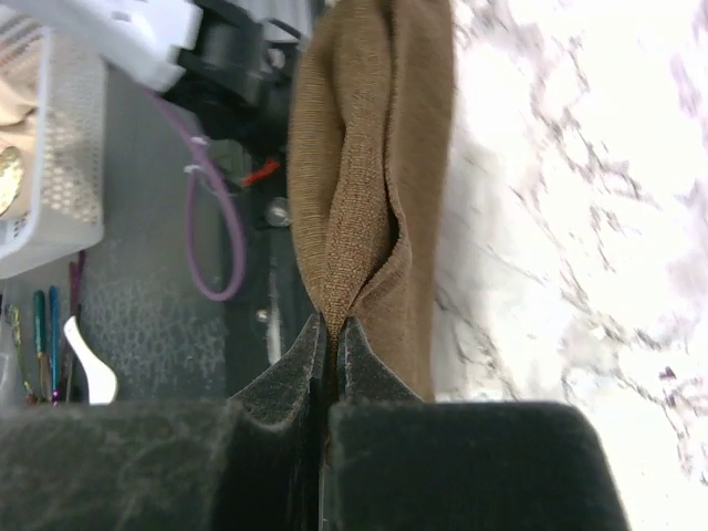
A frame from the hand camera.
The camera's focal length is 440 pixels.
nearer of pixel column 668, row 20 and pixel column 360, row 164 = pixel column 360, row 164
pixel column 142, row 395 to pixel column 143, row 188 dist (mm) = 243
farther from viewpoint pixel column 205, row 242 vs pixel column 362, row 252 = pixel column 205, row 242
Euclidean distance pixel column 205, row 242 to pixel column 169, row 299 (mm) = 73
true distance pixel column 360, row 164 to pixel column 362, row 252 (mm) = 31
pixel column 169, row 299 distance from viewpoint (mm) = 466
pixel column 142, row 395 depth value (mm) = 455
